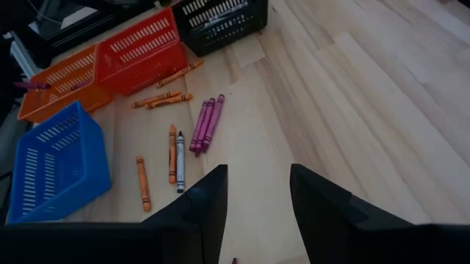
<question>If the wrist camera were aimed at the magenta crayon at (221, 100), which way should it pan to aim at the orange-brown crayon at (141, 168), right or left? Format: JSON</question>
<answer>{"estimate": "left"}</answer>
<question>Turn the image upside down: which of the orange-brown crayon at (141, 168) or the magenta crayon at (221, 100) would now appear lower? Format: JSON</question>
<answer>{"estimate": "the magenta crayon"}</answer>
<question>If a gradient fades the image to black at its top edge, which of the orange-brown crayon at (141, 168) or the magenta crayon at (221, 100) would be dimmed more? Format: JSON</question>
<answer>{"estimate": "the magenta crayon"}</answer>
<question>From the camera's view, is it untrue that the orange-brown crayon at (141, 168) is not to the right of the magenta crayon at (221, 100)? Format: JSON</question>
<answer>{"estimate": "no"}</answer>
